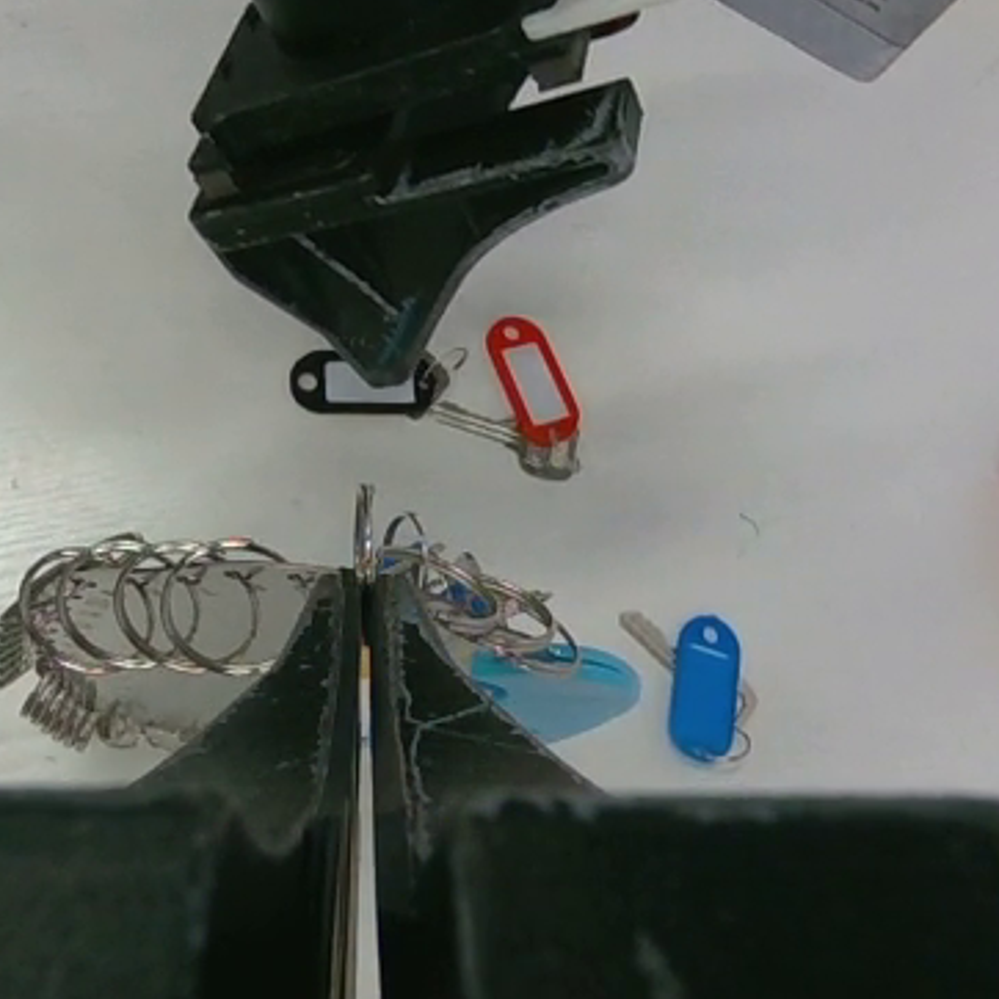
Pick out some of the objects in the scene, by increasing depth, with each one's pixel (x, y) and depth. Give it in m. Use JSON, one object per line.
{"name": "blue plastic object", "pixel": [705, 696], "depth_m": 0.343}
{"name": "key with red tag", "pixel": [545, 404], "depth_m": 0.367}

